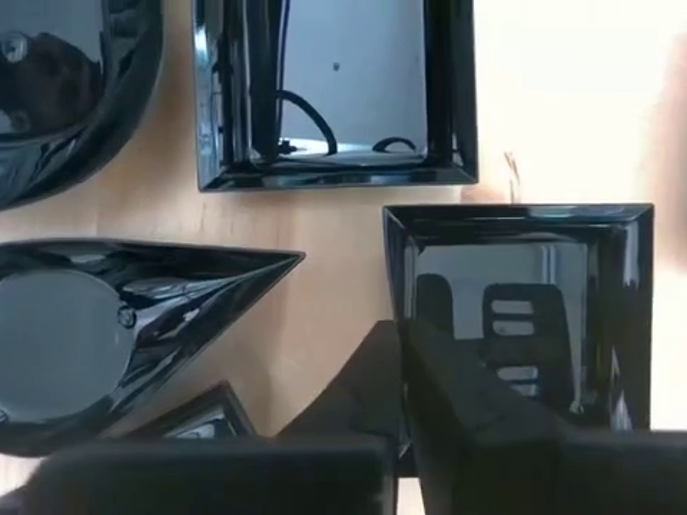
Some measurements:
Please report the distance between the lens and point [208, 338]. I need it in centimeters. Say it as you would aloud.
eleven centimetres
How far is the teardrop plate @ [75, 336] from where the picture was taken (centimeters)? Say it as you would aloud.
eleven centimetres
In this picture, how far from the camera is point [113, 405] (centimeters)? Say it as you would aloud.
eleven centimetres
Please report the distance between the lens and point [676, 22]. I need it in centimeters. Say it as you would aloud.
twelve centimetres
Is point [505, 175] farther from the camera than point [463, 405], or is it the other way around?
point [505, 175]
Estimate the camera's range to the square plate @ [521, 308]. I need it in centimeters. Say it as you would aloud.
eleven centimetres
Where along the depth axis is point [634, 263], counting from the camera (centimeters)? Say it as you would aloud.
ten centimetres
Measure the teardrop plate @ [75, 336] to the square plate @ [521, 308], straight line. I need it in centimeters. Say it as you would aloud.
ten centimetres
